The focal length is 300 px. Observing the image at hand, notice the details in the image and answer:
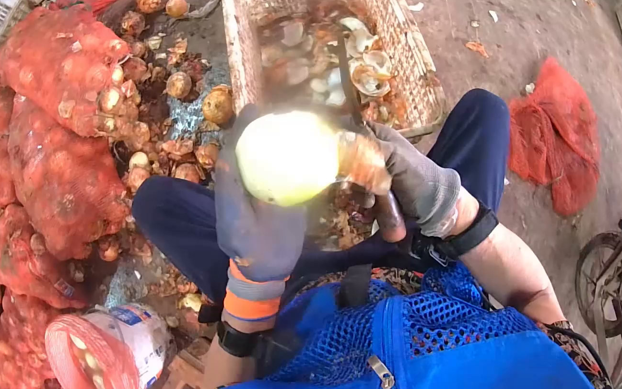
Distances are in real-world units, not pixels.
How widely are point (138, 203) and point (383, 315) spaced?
38.2 cm

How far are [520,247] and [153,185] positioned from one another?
48.2cm

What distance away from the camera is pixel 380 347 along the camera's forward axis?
7.64 inches

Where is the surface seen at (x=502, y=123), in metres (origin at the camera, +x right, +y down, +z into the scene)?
(0.274, -0.096, 0.348)

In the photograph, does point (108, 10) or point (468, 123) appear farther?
point (108, 10)

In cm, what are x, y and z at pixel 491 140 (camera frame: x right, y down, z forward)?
(25.4, -7.1, 35.4)

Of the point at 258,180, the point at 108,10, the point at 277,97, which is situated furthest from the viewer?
the point at 108,10

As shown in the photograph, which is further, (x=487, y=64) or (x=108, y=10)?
(x=108, y=10)

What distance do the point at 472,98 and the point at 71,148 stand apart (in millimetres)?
911

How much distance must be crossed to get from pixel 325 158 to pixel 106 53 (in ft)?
2.605

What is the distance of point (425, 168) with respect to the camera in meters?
0.253

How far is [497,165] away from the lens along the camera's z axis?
354 mm

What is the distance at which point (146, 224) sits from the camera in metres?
0.402

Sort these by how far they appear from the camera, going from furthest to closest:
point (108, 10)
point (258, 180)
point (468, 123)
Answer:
point (108, 10) → point (468, 123) → point (258, 180)

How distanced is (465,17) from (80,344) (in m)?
1.473

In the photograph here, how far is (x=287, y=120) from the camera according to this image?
0.238m

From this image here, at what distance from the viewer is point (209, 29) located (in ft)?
2.635

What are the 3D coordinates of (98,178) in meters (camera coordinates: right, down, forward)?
(-0.570, -0.035, 0.641)

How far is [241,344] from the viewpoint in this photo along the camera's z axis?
0.278 m

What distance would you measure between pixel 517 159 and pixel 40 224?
1.312m

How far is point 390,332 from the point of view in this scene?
200 mm

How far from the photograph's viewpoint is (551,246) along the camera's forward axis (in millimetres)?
649
